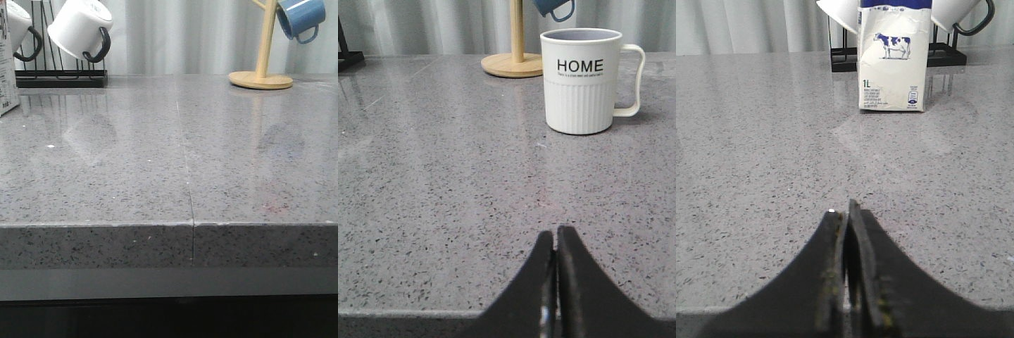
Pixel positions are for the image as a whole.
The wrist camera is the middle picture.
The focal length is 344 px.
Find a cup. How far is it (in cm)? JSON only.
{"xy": [581, 82], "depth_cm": 32.5}
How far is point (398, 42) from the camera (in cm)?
73.2
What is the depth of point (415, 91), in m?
0.495
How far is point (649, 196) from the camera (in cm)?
25.7
